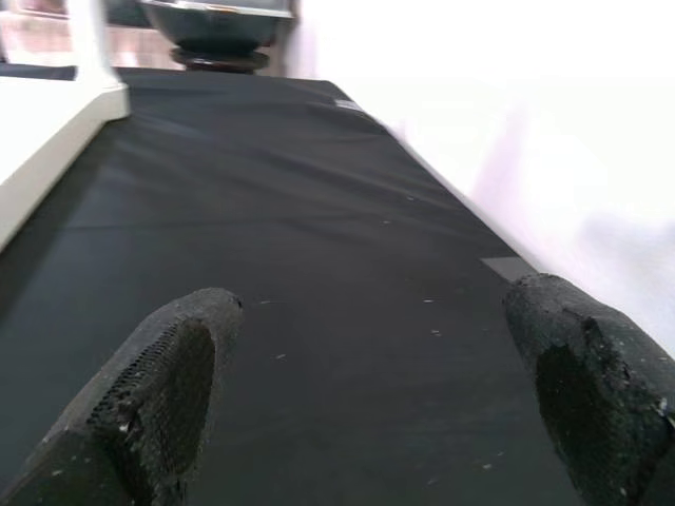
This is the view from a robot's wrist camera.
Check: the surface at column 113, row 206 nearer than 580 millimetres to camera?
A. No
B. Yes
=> B.
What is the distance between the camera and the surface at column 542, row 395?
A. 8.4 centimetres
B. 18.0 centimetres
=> A.
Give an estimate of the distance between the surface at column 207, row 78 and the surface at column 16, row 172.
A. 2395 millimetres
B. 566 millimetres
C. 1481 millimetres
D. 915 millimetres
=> B.
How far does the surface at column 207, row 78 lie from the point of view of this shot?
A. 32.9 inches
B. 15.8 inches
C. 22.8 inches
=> A.
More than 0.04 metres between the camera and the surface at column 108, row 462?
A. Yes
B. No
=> A.
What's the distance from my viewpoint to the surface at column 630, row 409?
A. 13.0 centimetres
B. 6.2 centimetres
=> B.
